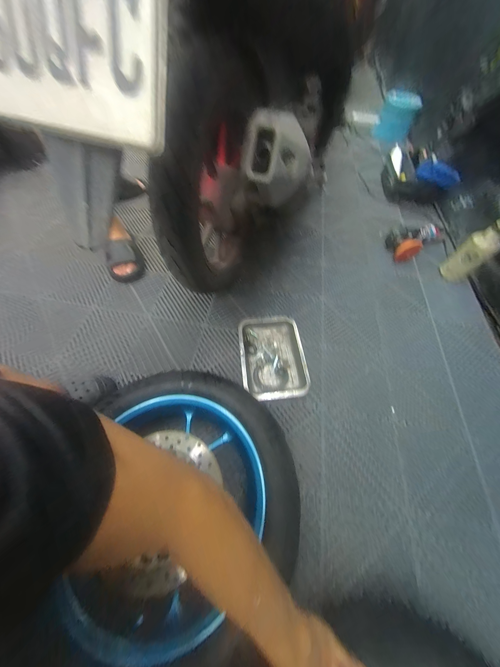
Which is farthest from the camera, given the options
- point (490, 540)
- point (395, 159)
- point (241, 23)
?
point (395, 159)

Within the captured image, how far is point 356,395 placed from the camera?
626 millimetres

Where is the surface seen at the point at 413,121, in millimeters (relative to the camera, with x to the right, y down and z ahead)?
(1040, -1349, 1353)

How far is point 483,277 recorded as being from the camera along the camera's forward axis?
0.790 metres

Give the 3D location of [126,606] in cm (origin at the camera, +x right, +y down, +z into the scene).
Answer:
(-21.1, 46.6, 36.3)

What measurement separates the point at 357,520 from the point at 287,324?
51.5cm

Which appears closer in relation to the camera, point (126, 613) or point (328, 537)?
point (126, 613)

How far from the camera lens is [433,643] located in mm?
338

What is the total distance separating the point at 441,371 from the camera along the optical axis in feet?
2.204

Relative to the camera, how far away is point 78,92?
0.190 metres

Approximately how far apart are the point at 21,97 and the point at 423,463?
93.1 centimetres

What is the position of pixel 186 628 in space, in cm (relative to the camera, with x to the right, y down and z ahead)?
(-9.8, 45.2, 32.5)

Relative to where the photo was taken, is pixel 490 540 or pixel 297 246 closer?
pixel 490 540

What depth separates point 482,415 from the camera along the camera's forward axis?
0.609m

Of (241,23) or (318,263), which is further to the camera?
(318,263)

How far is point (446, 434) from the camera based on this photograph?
1.902 feet

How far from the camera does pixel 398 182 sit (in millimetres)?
1089

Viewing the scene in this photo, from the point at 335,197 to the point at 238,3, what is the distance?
0.895 m

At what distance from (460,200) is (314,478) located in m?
1.441

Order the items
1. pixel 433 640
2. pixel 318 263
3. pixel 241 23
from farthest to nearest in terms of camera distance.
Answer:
pixel 318 263, pixel 241 23, pixel 433 640

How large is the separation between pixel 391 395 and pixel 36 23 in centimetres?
87.1

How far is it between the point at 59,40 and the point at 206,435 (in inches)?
22.29

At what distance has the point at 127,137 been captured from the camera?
0.639 ft
